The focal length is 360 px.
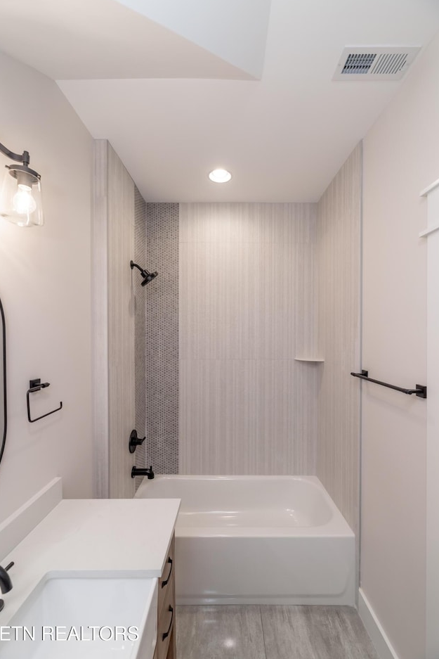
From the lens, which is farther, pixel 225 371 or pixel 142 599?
pixel 225 371

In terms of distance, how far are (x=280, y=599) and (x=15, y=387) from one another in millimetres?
1877

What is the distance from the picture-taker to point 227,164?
2.18 meters

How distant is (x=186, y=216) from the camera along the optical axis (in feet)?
9.31

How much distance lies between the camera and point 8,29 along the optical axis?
43.5 inches

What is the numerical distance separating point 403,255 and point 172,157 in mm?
1400

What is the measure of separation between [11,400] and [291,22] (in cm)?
155

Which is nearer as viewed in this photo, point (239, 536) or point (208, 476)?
point (239, 536)

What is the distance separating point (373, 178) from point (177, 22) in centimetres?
113

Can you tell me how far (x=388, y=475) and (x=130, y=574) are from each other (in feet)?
3.81

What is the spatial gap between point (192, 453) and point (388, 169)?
7.67ft

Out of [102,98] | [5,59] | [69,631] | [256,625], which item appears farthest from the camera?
[256,625]

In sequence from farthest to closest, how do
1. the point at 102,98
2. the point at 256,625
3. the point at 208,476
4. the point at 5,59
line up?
1. the point at 208,476
2. the point at 256,625
3. the point at 102,98
4. the point at 5,59

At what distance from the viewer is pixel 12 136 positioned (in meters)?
1.18

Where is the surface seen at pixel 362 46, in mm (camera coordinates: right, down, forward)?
(507, -1002, 1251)

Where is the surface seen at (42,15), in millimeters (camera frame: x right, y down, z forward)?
(-536, -948, 1074)

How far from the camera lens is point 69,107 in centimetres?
158

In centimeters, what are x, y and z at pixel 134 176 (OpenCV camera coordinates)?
(-56, -102, 236)

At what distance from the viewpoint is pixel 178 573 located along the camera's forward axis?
2.03 m

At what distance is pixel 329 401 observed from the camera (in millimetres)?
2488

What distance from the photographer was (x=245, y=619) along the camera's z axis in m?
1.93

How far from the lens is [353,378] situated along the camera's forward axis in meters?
2.03

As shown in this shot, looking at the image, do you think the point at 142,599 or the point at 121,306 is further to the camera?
the point at 121,306
